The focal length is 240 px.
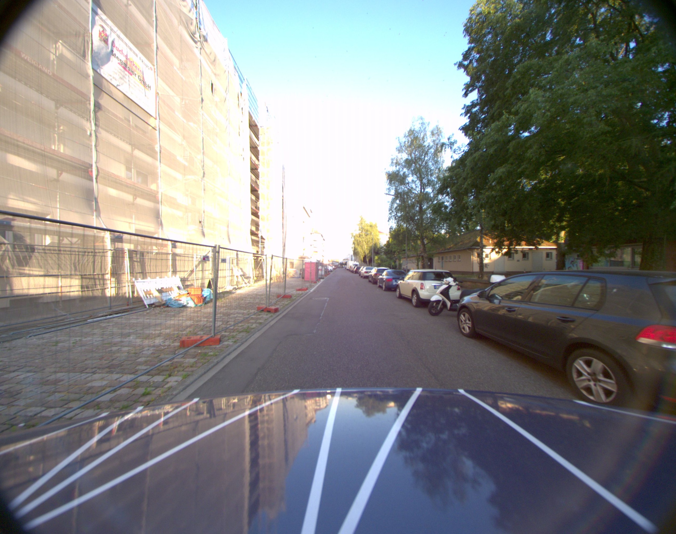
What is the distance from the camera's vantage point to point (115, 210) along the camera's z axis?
9359 millimetres

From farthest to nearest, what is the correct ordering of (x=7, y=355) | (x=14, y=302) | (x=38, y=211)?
(x=14, y=302) → (x=38, y=211) → (x=7, y=355)

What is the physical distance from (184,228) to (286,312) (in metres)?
8.80

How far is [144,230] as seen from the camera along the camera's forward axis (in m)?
10.7

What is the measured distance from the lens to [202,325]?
267 inches

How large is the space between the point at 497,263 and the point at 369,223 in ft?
158

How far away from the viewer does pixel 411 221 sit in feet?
75.5

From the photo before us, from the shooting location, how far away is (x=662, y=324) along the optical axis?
6.86 ft

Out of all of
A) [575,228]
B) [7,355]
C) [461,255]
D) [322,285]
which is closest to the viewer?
[7,355]

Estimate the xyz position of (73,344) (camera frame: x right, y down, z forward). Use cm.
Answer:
(-559, 158, 499)

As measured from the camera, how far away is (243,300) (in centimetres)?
1135

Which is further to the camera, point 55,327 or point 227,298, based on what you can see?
point 227,298

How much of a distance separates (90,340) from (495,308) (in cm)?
833

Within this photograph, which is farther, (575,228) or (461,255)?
(461,255)

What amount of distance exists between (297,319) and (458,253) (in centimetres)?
2805

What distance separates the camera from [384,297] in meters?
12.4

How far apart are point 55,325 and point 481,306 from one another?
10028mm

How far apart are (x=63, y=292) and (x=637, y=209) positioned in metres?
18.9

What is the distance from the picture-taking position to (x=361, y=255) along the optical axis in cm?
7057

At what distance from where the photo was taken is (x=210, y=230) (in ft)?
43.9

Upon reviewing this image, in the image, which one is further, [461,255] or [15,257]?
[461,255]

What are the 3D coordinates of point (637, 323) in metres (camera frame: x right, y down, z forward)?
(2.84, 0.51, 2.26)

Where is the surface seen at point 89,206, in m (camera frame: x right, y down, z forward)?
(-8.84, -2.23, 8.40)
